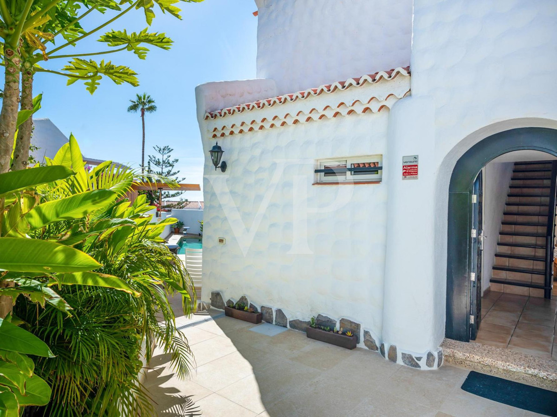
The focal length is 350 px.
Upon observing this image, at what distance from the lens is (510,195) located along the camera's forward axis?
890 centimetres

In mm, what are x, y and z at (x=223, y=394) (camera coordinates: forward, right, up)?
(3711, -587, -1975)

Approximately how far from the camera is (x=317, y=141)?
5457 millimetres

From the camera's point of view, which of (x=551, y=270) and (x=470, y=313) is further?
(x=551, y=270)

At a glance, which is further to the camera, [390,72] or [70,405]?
[390,72]

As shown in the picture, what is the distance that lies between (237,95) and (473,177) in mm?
4574

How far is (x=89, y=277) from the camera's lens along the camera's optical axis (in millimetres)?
1806

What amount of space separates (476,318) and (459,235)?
49.5 inches

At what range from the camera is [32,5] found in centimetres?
244

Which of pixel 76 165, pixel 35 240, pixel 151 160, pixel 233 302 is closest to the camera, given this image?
pixel 35 240

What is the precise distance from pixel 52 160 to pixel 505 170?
940cm

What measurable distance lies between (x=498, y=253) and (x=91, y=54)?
8825mm

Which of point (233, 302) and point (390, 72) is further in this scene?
point (233, 302)

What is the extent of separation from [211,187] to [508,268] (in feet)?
21.9

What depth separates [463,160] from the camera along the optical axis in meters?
4.53

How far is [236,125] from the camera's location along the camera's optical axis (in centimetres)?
645

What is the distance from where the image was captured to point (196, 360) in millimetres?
4543

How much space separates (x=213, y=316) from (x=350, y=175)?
3.57m

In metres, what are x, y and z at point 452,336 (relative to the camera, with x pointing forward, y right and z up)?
(4.74, 2.36, -1.73)

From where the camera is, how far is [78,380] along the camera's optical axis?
2137 millimetres

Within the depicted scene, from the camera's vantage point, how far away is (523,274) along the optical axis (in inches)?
297

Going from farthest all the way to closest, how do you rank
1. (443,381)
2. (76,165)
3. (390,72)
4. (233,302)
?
1. (233,302)
2. (390,72)
3. (443,381)
4. (76,165)

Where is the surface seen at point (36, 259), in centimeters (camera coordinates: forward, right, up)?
(158, -109, -23)
